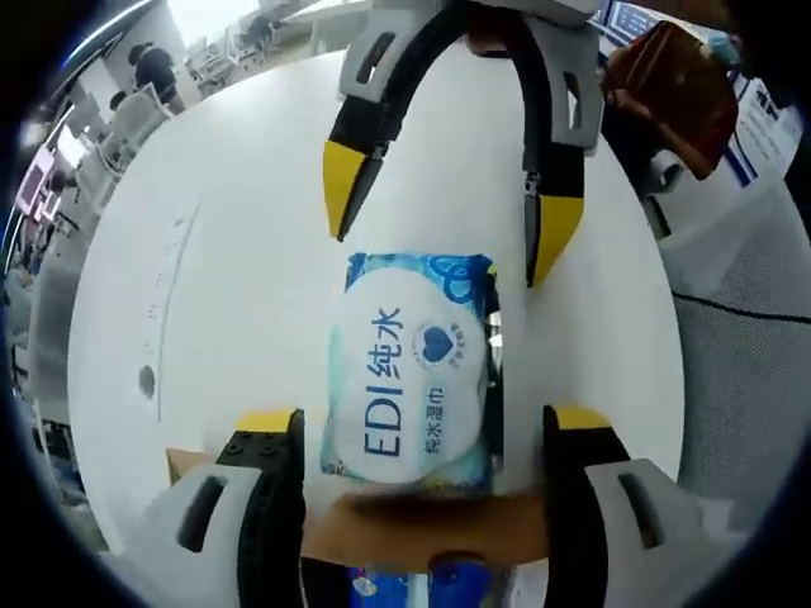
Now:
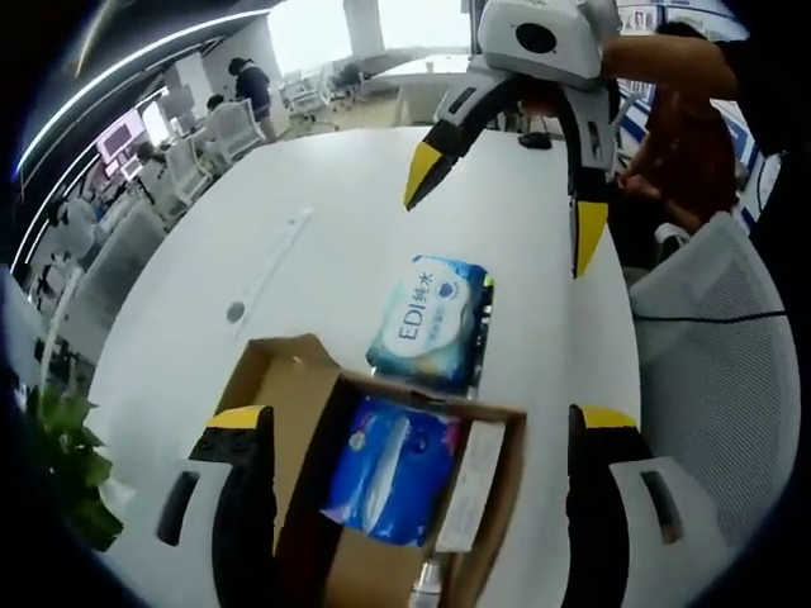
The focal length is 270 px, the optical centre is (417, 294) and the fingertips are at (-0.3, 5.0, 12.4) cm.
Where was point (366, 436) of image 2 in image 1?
[375, 582]
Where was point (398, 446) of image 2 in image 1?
[424, 590]
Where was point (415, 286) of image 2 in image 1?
[368, 344]
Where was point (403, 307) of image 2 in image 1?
[357, 391]
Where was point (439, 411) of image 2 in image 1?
[469, 558]
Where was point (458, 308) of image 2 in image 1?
[470, 381]
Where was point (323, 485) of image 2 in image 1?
out of view
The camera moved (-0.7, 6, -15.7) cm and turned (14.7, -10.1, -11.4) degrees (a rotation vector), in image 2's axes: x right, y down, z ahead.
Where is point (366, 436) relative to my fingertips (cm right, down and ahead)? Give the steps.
Same point in image 1: (375, 582)
Lens distortion: too large to triangulate
Estimated depth ≈ 20.3 cm
Right of the camera ≈ -4.3 cm
Down from the camera ≈ 12.1 cm
From the fingertips = (right, down, depth) - fingertips = (-4.3, 12.1, 20.3) - (-0.3, 5.0, 12.4) = (-4.0, 7.1, 7.9) cm
Between the fingers? no
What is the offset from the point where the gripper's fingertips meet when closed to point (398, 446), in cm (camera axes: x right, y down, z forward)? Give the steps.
Same point in image 1: (424, 590)
Lens distortion: too large to triangulate
Estimated depth ≈ 19.4 cm
Right of the camera ≈ -1.5 cm
Down from the camera ≈ 12.4 cm
From the fingertips = (right, down, depth) - fingertips = (-1.5, 12.4, 19.4) - (-0.3, 5.0, 12.4) = (-1.2, 7.4, 7.0) cm
Between the fingers? no
